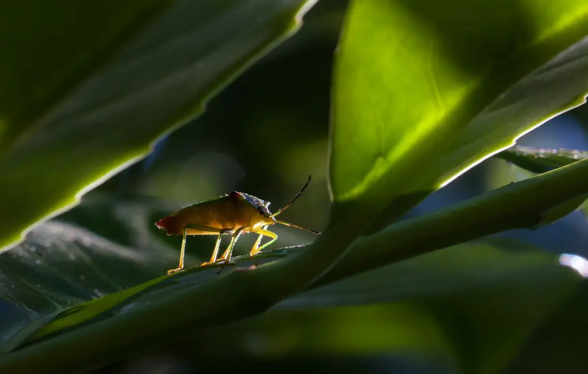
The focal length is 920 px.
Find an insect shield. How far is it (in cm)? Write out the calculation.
Pixel: (227, 222)
Endpoints: (156, 226), (319, 233)
Size in the image = √((319 − 156)² + (233 − 226)²) = 163 px
Physical size ≈ 1.7 cm
Depth = focal length × physical size / size in the image = 920 × 1.7 / 163 = 9.6 cm
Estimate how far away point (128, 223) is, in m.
0.088
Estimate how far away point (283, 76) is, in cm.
11.8
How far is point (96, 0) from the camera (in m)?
0.058
